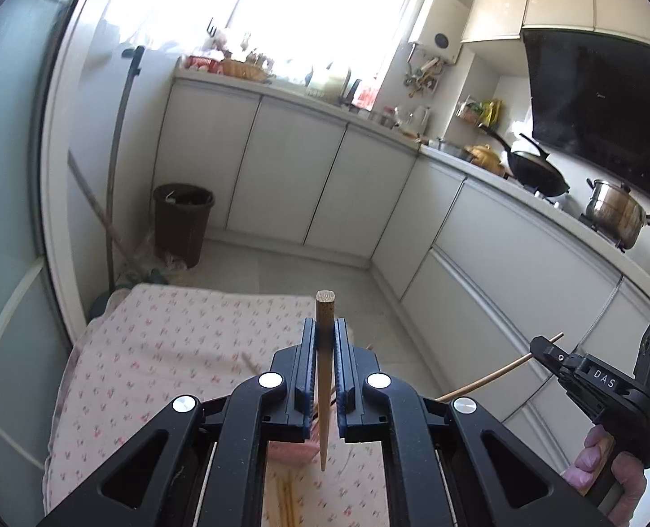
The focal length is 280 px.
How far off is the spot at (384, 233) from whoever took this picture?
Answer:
approximately 147.1 centimetres
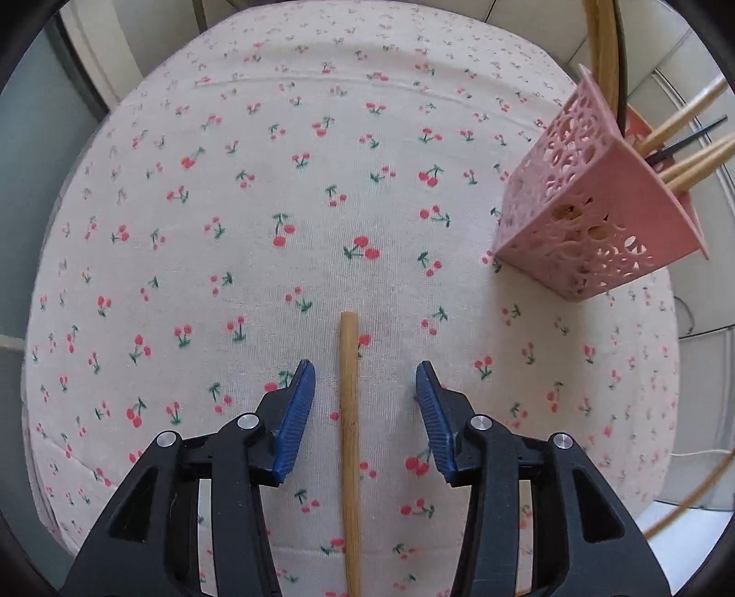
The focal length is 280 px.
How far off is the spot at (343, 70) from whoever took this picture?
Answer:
approximately 16.9 centimetres
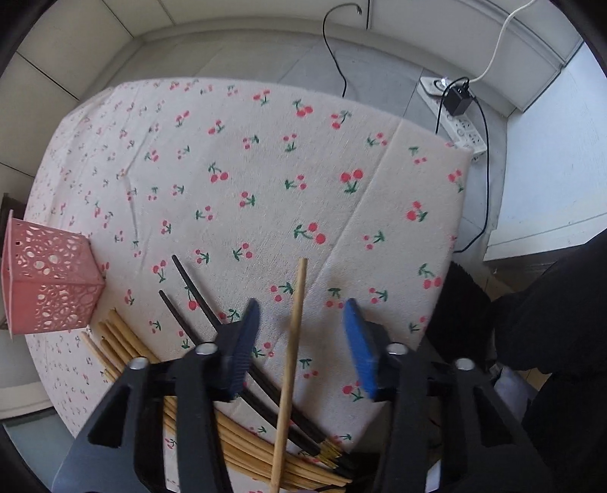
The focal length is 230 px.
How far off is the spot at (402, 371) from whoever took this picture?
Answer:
approximately 6.5 centimetres
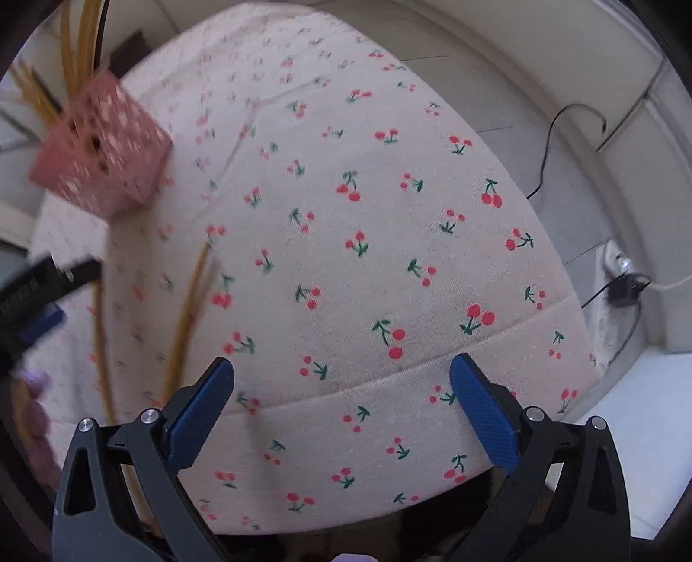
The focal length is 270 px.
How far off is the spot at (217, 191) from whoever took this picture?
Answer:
approximately 14.5 centimetres
